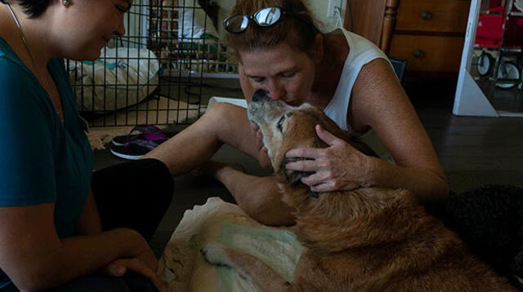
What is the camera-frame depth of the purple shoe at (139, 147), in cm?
255.7
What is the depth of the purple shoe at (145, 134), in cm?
277.9
